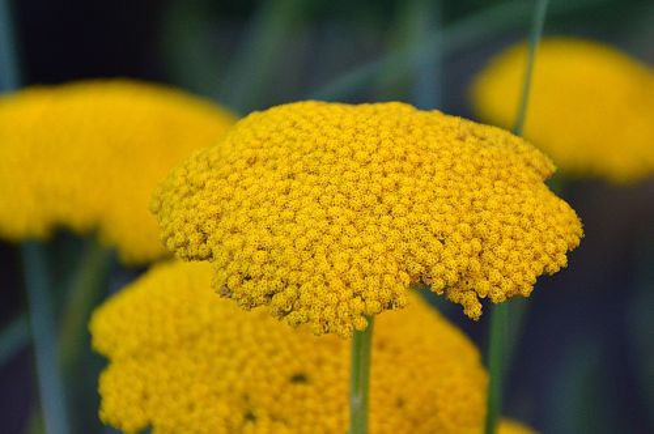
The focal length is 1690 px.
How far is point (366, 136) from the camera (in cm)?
34.7
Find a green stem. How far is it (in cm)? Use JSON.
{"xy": [83, 301], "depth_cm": 48.5}
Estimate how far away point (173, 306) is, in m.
0.391
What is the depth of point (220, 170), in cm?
34.5
